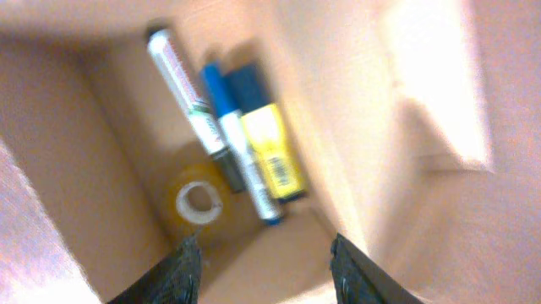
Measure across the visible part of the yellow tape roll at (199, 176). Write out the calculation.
Physical size ≈ 5.2 cm
Opposite edges: (168, 209), (230, 200)
Size in the image = √((230 − 168)² + (209 − 200)²) = 63 px
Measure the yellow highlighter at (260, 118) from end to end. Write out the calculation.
Physical size ≈ 11.4 cm
Opposite edges: (241, 68), (292, 199)
Size in the image = √((292 − 241)² + (199 − 68)²) = 141 px
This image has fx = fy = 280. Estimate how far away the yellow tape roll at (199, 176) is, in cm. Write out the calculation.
Distance = focal length × physical size ÷ size in the image = 280 × 5.2 ÷ 63 = 23.1 cm
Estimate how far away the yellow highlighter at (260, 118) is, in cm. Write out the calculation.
Distance = focal length × physical size ÷ size in the image = 280 × 11.4 ÷ 141 = 22.6 cm
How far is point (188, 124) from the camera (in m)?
0.22
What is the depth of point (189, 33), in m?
0.21
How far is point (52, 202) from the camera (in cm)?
13.5
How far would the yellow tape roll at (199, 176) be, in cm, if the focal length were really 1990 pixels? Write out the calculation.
Distance = focal length × physical size ÷ size in the image = 1990 × 5.2 ÷ 63 = 164.3 cm
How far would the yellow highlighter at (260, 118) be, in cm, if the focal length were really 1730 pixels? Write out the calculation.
Distance = focal length × physical size ÷ size in the image = 1730 × 11.4 ÷ 141 = 139.9 cm
